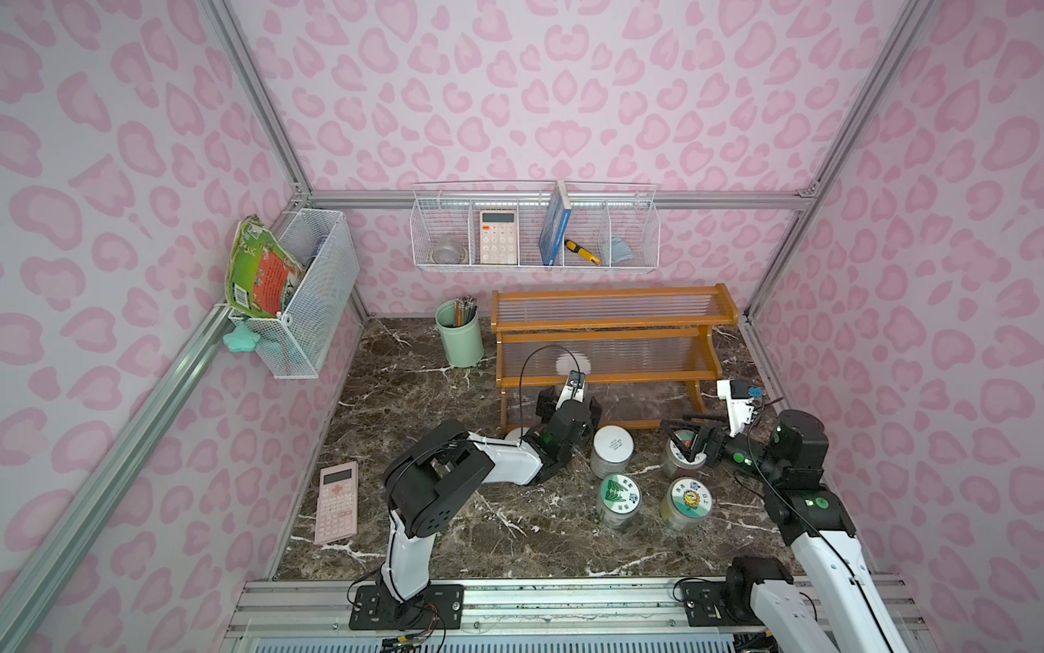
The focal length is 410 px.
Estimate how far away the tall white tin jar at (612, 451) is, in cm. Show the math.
Physical size ≈ 8.2 cm
Endpoints: (592, 451), (632, 451)
Size in the image = 632 - 592 = 40 px
Distance = focal length × physical size / size in the image = 410 × 8.2 / 40 = 84.0 cm
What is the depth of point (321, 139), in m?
0.88
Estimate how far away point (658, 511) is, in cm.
86.2
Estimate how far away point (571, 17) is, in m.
0.73
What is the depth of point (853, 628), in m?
0.44
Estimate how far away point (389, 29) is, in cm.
74.5
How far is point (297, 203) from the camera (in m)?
0.92
